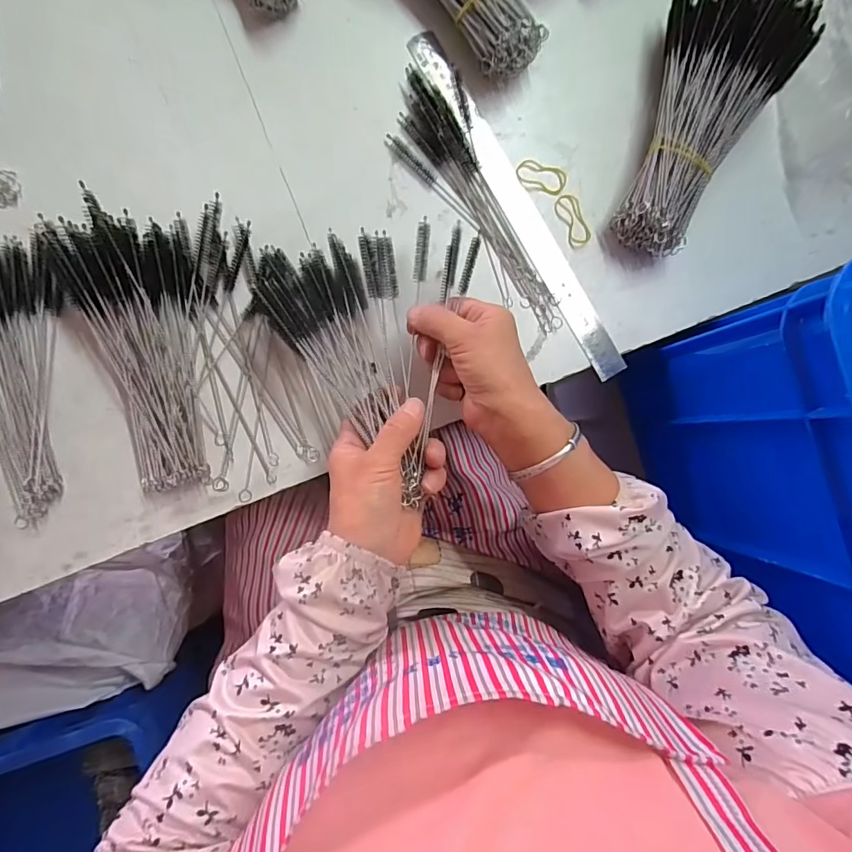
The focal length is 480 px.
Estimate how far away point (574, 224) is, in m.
0.407
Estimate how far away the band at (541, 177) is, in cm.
40.5
